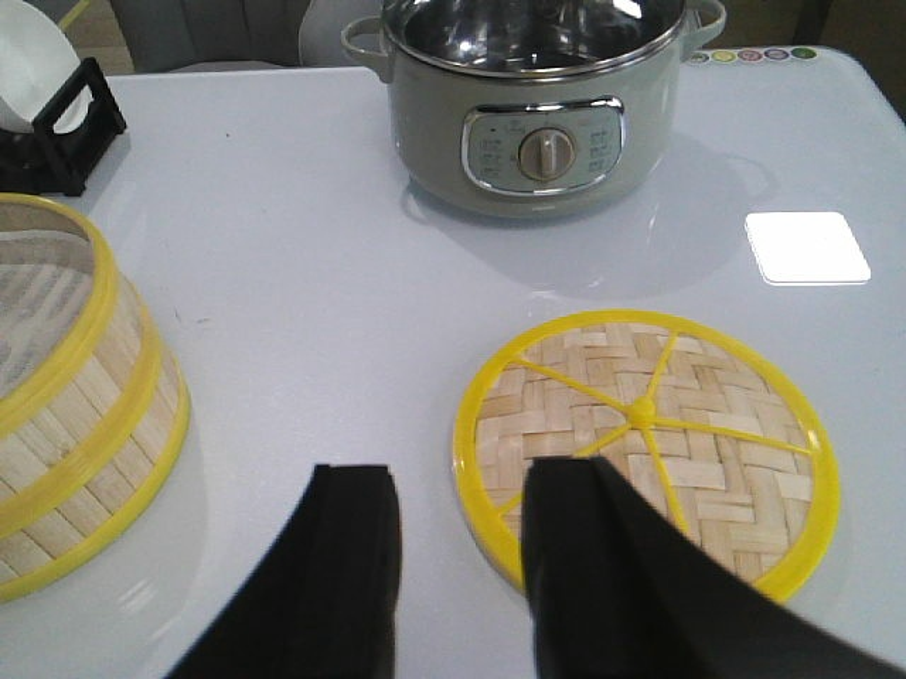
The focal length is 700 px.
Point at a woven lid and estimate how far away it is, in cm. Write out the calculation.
Pixel: (643, 439)
Edge pixels: (453, 443), (837, 462)
Span in the image = √((837 - 453)² + (462 - 443)²) = 384 px
Physical span ≈ 22.1 cm
Distance = focal length × physical span / span in the image = 700 × 22.1 / 384 = 40.3 cm
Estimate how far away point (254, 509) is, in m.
0.424
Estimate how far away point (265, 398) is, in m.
0.482
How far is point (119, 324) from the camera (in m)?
0.391
